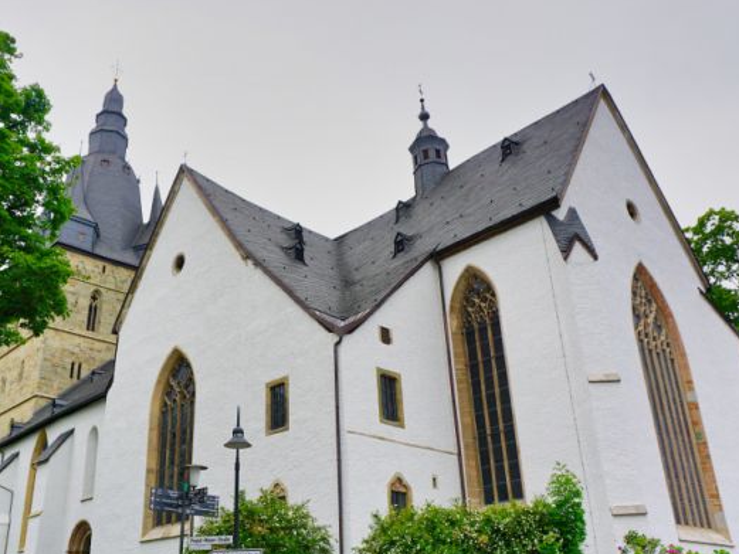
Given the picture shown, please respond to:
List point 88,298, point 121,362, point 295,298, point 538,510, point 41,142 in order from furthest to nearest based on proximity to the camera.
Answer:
point 88,298 → point 121,362 → point 295,298 → point 41,142 → point 538,510

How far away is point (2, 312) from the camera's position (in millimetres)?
13376

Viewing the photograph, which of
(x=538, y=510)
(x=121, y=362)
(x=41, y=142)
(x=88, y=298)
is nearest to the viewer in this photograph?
(x=538, y=510)

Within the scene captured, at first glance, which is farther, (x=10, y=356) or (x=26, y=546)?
(x=10, y=356)

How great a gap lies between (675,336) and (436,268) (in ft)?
20.8

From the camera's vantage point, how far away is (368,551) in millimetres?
12967

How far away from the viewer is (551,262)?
662 inches

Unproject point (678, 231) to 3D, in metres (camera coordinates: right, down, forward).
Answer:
(9.08, -1.36, 22.54)

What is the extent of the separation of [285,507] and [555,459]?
6.28 meters

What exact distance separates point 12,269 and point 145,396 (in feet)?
29.4

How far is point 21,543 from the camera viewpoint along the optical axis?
25.1 meters

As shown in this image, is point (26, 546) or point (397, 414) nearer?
point (397, 414)

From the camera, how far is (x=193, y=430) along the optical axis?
19.2 metres

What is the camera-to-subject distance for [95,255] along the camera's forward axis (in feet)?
125

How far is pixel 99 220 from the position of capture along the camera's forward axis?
40189 mm

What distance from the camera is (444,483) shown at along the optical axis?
16430 mm

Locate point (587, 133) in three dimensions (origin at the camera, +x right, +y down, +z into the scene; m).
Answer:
(5.75, -3.81, 19.89)

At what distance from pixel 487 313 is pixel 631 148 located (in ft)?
25.2

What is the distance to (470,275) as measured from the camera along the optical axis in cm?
1867

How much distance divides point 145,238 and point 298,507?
32111mm

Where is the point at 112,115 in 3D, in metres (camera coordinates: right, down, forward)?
(-16.30, -10.28, 44.54)

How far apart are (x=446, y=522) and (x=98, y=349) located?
29.5 m
